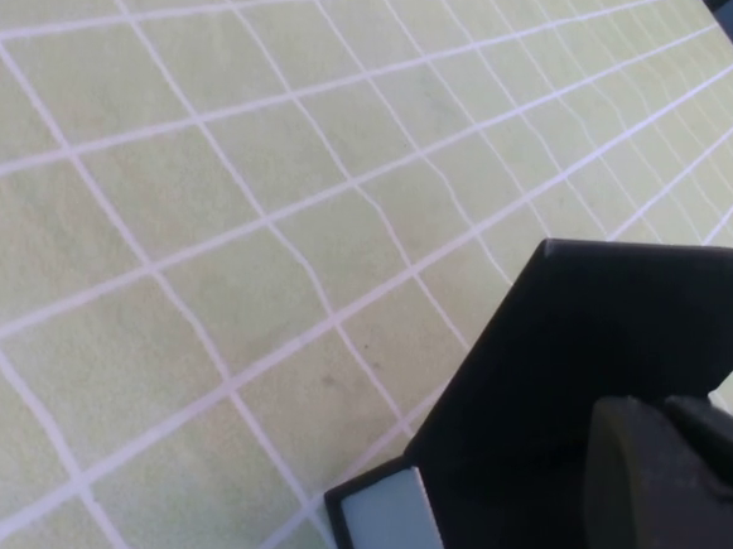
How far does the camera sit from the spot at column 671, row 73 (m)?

Depth: 0.543 metres.

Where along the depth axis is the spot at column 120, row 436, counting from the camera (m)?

0.181 metres from the camera.

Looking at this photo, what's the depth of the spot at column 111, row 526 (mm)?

Approximately 170 millimetres.

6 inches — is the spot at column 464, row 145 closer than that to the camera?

nope

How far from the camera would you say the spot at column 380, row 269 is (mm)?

264 millimetres or so.

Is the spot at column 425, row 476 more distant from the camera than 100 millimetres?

yep

